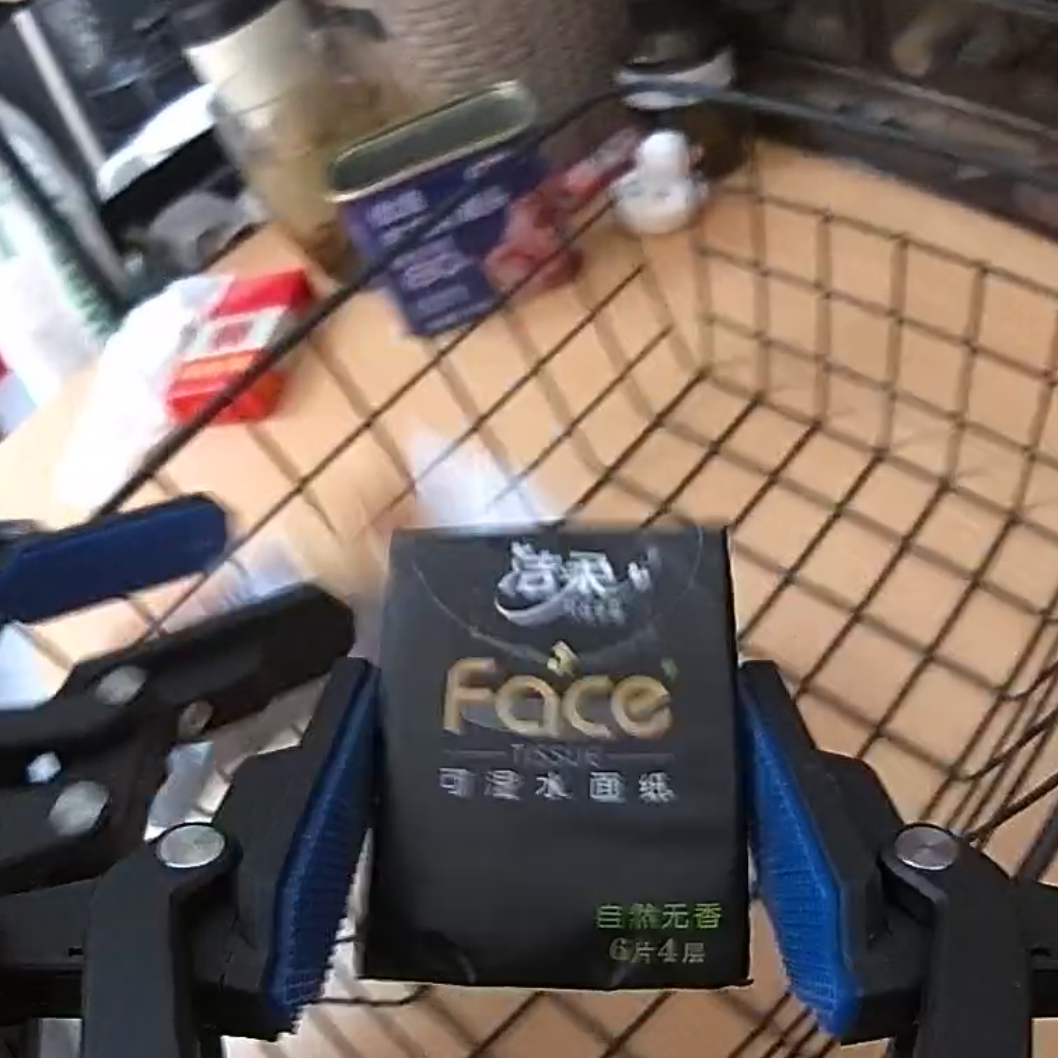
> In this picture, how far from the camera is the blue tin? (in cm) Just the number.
33.5
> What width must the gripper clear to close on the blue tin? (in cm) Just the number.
8.9
